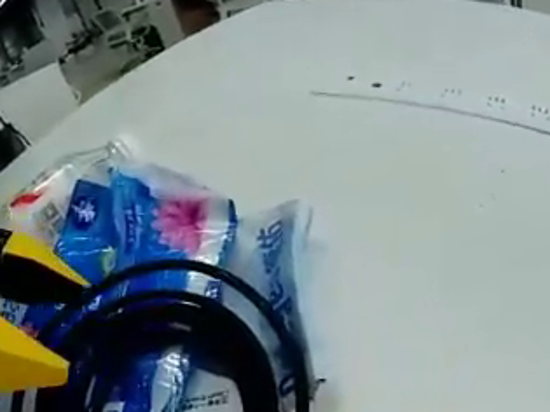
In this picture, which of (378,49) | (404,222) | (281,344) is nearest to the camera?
(281,344)

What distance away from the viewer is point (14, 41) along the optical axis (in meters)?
3.813

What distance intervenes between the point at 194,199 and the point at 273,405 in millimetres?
116

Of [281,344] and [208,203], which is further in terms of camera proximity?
[208,203]

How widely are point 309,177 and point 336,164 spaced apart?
0.021 metres

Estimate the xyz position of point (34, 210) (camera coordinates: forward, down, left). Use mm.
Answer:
(218, -4, 167)

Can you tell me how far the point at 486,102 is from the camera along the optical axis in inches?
11.03

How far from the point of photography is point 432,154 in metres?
0.236

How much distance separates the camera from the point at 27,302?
0.136 m

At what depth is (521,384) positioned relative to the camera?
11.2 cm

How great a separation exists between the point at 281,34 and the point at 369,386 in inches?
22.59

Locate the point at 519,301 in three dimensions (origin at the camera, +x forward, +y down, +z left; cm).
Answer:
(14.1, 3.8, -11.5)

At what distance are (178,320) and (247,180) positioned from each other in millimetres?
132

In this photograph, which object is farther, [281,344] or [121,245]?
[121,245]

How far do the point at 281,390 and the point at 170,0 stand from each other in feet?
13.967

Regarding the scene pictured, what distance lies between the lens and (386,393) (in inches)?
4.98

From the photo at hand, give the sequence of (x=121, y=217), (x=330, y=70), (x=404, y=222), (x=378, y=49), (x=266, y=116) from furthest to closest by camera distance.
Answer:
(x=378, y=49)
(x=330, y=70)
(x=266, y=116)
(x=404, y=222)
(x=121, y=217)

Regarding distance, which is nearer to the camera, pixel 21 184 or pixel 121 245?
pixel 121 245

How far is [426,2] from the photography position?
0.647 m

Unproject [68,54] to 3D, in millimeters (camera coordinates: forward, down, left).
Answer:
(4309, -2274, 2803)

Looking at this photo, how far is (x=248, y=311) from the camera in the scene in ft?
0.497

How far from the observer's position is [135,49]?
13.481 feet

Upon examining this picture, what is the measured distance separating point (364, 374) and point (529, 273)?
3.94 inches
